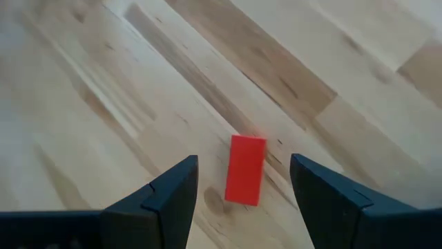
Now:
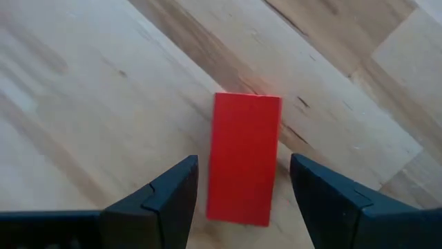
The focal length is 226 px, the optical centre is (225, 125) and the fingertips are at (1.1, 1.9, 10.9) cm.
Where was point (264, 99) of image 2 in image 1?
[256, 140]
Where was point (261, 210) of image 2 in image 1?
[253, 197]
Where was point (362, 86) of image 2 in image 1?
[312, 135]
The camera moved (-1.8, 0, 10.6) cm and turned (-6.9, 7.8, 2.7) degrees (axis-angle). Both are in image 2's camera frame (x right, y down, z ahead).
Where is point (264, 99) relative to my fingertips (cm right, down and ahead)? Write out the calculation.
Match in image 1: (256, 140)
Lens distortion: small
With the camera's turn undone = (256, 140) rotated by (6.9, -7.8, -2.7) degrees = (225, 112)
Parallax in x = 225 - 264 = -39 px
Pixels from centre = 225 - 225 = 0 px
Depth = (focal length * move right - pixels from centre * move ahead) / parallax = (226 * (-1.8) - 0 * 10.6) / (-39) = (-406.8 - 0) / (-39) = -406.8 / (-39) = 10.4 cm
Right of the camera = (x - centre x) * depth / focal length = (264 - 225) * 10.4 / 226 = 1.8 cm
Down from the camera = (y - centre y) * depth / focal length = (99 - 125) * 10.4 / 226 = -1.2 cm
From the fingertips = (right, down, depth) - fingertips = (1.8, -1.2, 10.4) - (1.1, 1.9, 10.9) = (0.7, -3.1, -0.5) cm
Would closing now pinch that exact spot? no
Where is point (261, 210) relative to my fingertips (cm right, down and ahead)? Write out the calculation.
Match in image 1: (253, 197)
Lens distortion: small
With the camera's turn undone = (253, 197) rotated by (6.9, -7.8, -2.7) degrees = (224, 167)
Parallax in y = 167 - 210 = -43 px
Pixels from centre = 167 - 125 = 42 px
Depth = (focal length * move down - pixels from centre * move ahead) / parallax = (226 * 0 - 42 * 10.6) / (-43) = (0 - 445.2) / (-43) = -445.2 / (-43) = 10.4 cm
Right of the camera = (x - centre x) * depth / focal length = (261 - 225) * 10.4 / 226 = 1.7 cm
Down from the camera = (y - centre y) * depth / focal length = (210 - 125) * 10.4 / 226 = 3.9 cm
From the fingertips = (right, down, depth) - fingertips = (1.7, 3.9, 10.4) - (1.1, 1.9, 10.9) = (0.6, 2.0, -0.5) cm
Would closing now pinch that exact spot? maybe
